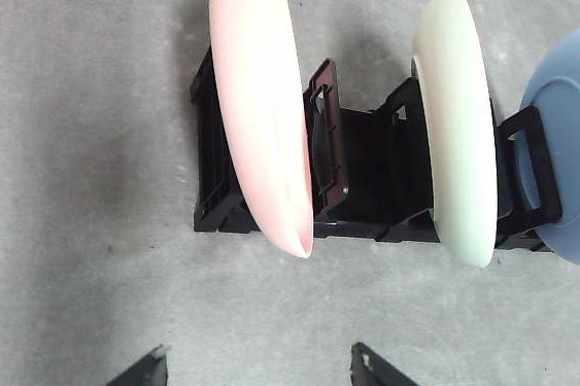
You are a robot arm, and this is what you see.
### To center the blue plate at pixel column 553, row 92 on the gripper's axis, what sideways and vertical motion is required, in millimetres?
247 millimetres to the right, then 56 millimetres up

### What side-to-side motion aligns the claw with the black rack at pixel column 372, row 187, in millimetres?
98 millimetres to the right

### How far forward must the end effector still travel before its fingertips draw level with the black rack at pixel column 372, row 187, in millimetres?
300 millimetres

